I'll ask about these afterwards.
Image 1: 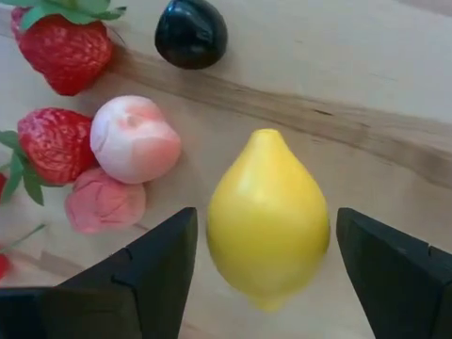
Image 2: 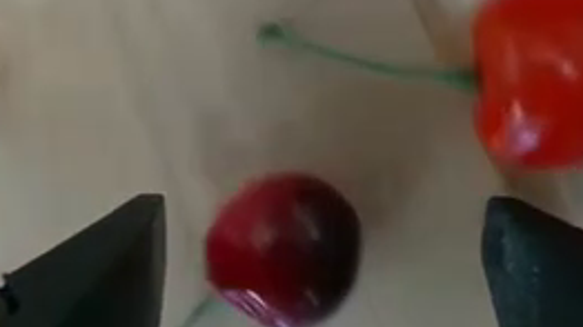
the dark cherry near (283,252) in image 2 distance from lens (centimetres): 10
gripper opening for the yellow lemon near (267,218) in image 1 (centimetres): 4
